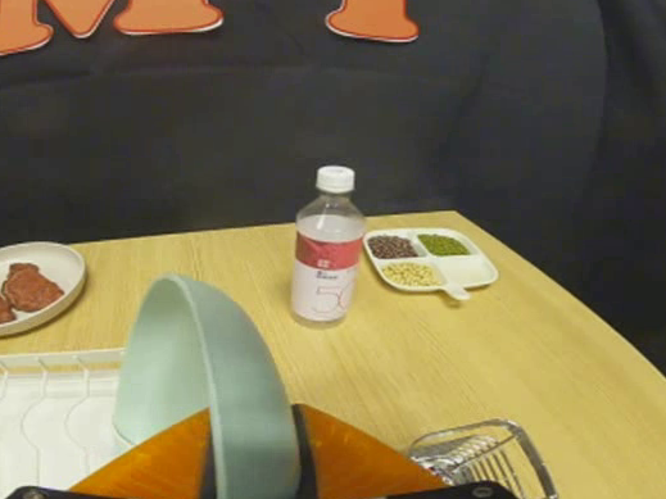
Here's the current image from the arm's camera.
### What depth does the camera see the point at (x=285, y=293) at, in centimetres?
45.9 cm.

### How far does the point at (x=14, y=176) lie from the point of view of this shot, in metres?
Around 0.478 m.

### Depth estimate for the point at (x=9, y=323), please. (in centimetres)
30.8 cm.

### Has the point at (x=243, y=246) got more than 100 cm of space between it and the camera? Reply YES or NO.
NO.

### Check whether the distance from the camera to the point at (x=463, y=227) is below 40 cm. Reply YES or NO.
NO.

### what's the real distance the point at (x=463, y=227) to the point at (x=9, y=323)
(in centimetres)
Close to 67.9 cm.

